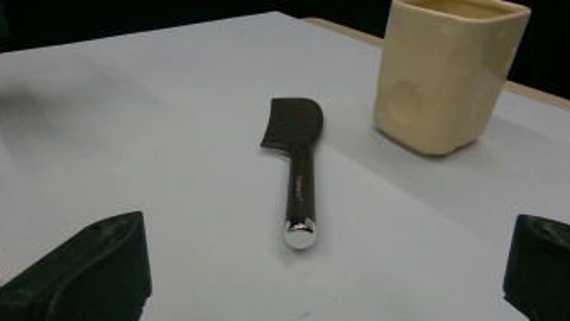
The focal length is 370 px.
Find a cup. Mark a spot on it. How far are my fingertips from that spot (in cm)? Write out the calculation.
Where the fingertips would meet: pixel (324, 223), depth ~ 11.2 cm
Cup: pixel (452, 41), depth ~ 24.6 cm
Ahead = object depth - fingertip depth = 24.6 - 11.2 = 13.4 cm
Right of the fingertips ~ 9.7 cm
Down from the fingertips ~ -11.5 cm
Straight-line distance = sqrt(ahead**2 + right**2 + down**2) = sqrt(13.4**2 + 9.7**2 + (-11.5)**2) = 20.1 cm
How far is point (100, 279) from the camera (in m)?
0.065
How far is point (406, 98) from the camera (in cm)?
29.3
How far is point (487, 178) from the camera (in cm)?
28.8
